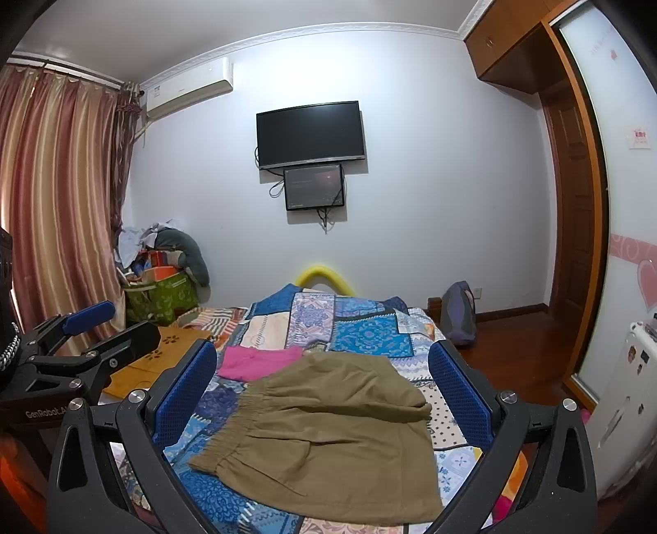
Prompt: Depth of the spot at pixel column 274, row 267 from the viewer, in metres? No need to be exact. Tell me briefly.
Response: Roughly 1.9 metres from the viewpoint.

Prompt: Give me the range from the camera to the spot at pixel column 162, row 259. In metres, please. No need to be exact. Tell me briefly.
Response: About 1.6 metres from the camera.

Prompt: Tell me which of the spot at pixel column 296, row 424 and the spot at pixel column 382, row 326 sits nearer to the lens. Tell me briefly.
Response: It looks like the spot at pixel column 296, row 424 is nearer.

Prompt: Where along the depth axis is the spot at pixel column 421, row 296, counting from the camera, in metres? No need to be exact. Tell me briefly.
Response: I'd estimate 1.8 metres.

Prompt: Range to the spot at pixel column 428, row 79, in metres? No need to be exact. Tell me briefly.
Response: About 1.4 metres.

